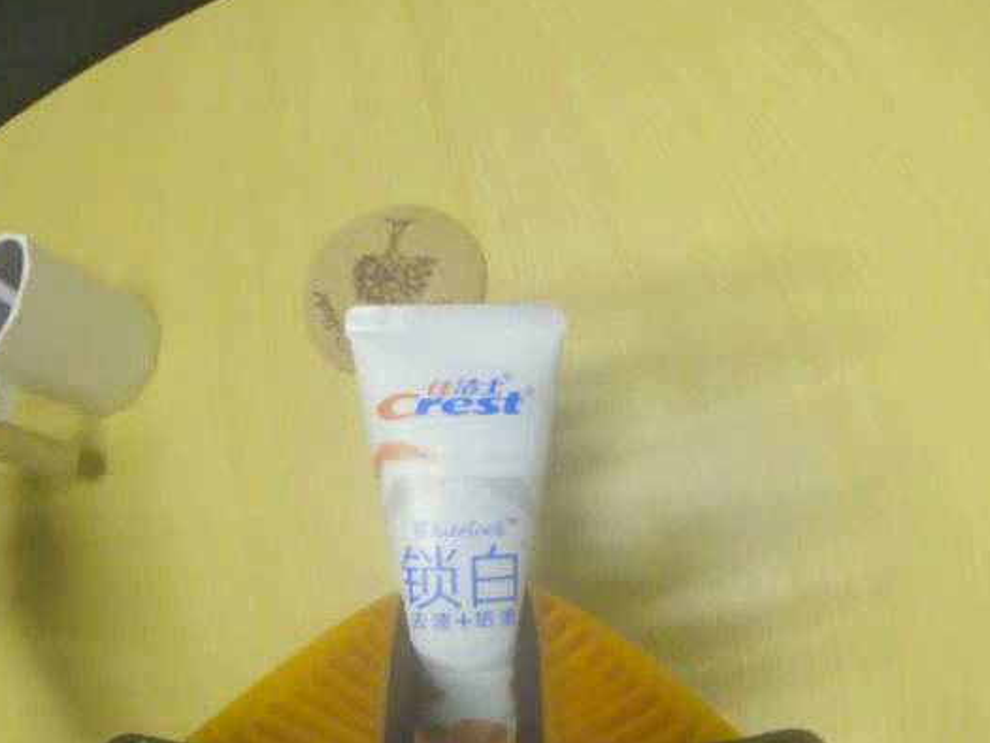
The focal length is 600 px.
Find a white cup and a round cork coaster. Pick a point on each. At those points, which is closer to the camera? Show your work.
White cup: pixel (61, 346), depth: about 25.1 cm
Round cork coaster: pixel (396, 261), depth: about 29.1 cm
Compare the depths: 25.1 < 29.1
Closer: white cup
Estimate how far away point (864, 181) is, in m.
0.242
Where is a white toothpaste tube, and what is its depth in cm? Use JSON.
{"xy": [455, 364], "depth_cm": 11.3}
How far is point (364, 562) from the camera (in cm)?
25.1
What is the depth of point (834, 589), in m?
0.194
